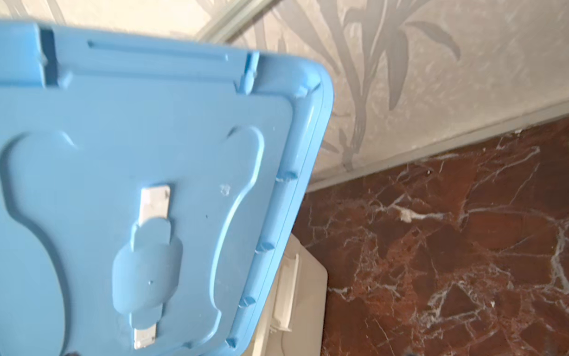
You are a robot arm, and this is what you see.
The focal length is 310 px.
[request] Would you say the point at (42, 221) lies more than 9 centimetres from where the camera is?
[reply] Yes
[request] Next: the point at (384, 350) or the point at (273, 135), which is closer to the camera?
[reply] The point at (273, 135)
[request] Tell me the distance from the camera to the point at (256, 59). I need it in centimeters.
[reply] Roughly 17.8 centimetres
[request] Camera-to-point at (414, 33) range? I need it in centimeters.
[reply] Roughly 48.2 centimetres
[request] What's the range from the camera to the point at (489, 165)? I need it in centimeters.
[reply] Roughly 52.3 centimetres
